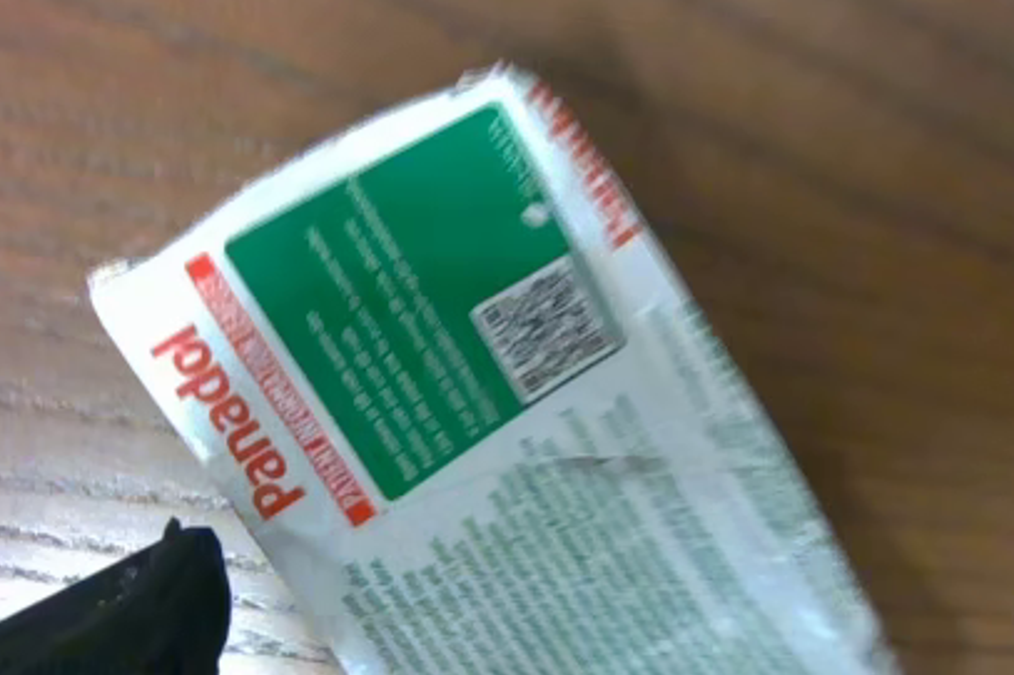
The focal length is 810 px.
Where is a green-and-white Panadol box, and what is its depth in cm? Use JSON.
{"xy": [429, 359], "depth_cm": 9.1}
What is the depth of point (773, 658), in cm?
10.1
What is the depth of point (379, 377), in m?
0.090
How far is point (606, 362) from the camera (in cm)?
9.9
